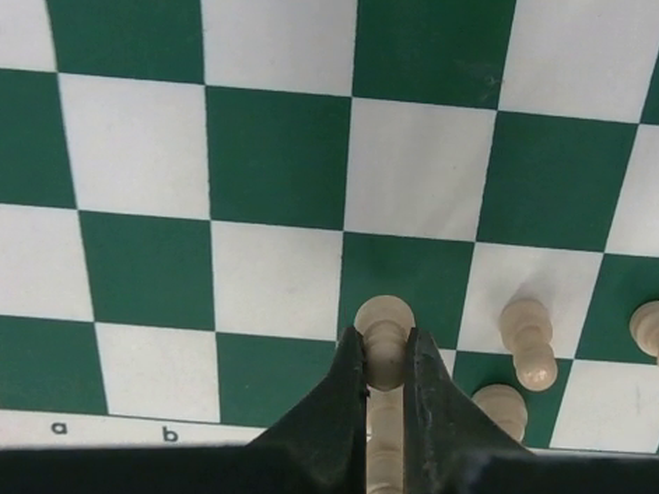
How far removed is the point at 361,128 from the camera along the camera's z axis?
15.7 cm

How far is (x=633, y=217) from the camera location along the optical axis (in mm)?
159

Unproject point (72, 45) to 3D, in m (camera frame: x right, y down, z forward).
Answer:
(-0.063, -0.049, 0.157)

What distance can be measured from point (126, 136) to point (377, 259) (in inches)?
2.93

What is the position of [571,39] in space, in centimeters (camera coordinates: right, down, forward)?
(5.9, -5.0, 14.2)

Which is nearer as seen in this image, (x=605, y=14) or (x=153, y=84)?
(x=605, y=14)

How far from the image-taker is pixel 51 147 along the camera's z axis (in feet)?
0.557

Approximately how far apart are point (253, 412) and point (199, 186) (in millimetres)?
79

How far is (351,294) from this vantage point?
0.179m

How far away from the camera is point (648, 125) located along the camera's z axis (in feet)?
0.486

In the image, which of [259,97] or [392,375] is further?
[259,97]

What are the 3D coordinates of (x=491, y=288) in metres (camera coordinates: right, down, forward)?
(0.048, 0.012, 0.173)

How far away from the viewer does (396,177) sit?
0.162m

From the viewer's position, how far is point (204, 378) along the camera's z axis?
0.650 feet

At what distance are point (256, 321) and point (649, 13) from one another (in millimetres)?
135

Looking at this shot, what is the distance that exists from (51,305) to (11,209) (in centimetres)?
3.2

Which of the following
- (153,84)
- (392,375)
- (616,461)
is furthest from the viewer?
(153,84)

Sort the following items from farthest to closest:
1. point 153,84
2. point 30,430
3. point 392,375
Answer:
point 30,430
point 153,84
point 392,375

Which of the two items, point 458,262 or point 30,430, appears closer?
point 458,262

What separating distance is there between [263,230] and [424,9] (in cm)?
7.2

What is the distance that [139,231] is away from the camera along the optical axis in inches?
7.00

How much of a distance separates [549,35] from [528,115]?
20mm

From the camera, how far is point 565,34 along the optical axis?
0.464 ft
